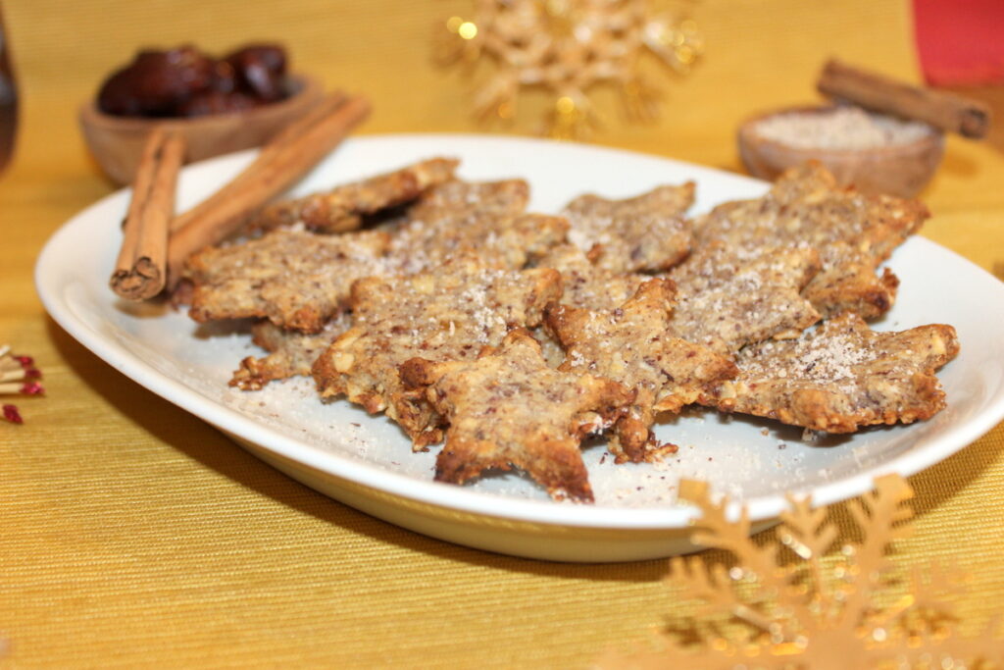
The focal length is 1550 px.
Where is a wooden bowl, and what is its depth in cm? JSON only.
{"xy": [195, 130], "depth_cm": 47.3}
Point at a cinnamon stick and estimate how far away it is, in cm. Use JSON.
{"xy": [264, 180], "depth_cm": 43.9}
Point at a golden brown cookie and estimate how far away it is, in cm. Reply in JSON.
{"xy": [842, 377], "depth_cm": 34.3}
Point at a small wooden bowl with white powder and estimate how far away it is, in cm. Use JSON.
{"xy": [845, 147], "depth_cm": 46.6}
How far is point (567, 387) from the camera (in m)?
0.34
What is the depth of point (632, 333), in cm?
35.2
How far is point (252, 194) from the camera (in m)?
0.43
